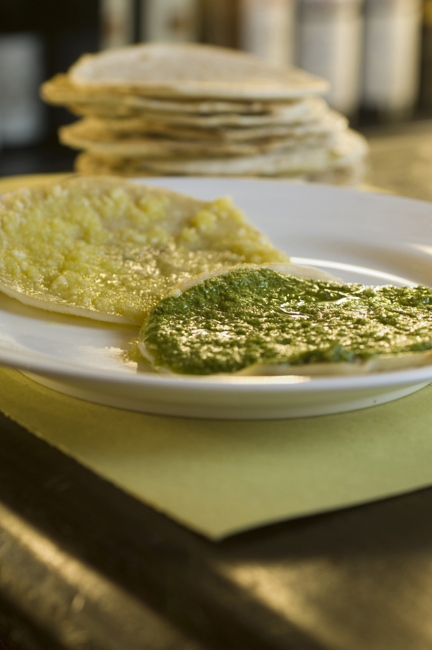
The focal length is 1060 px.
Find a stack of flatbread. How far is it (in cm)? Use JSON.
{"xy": [203, 116], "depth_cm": 50.8}
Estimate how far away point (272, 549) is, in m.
0.294
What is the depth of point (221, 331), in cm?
34.3
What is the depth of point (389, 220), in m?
0.435
